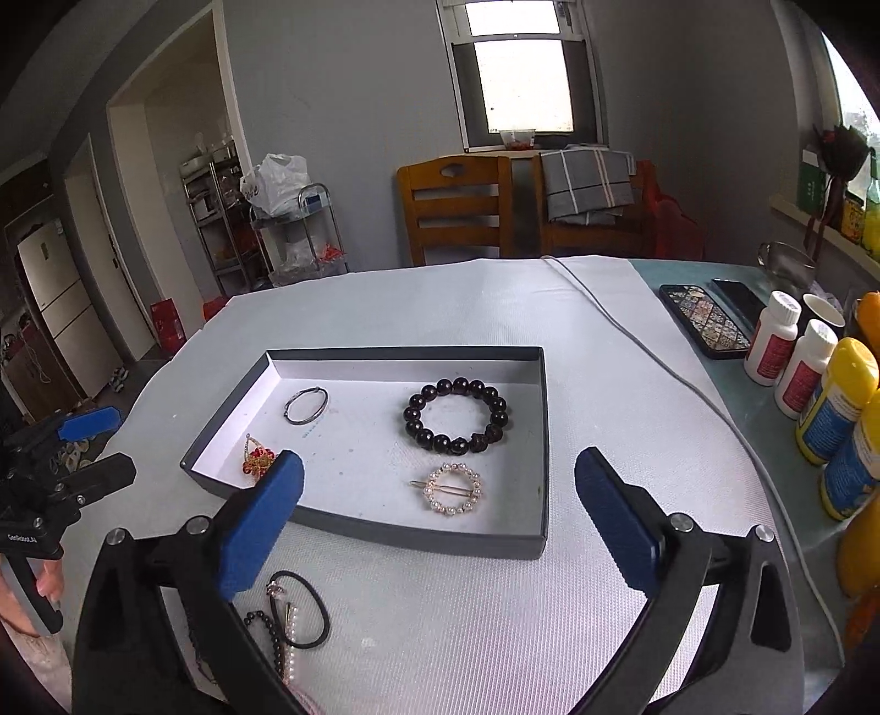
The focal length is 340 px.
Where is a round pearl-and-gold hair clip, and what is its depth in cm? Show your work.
Location: (429, 487)
Edges: (428, 502), (479, 475)
Size in pixels = sqrt((479 - 428)**2 + (502 - 475)**2) = 58 px
Real size ~ 4.0 cm
Depth = focal length * real size / size in pixels = 340 * 4.0 / 58 = 23.4 cm
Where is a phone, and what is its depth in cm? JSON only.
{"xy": [710, 326], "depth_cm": 30.5}
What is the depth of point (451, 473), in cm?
23.9
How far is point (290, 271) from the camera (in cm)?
113.8
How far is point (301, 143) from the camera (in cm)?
107.0
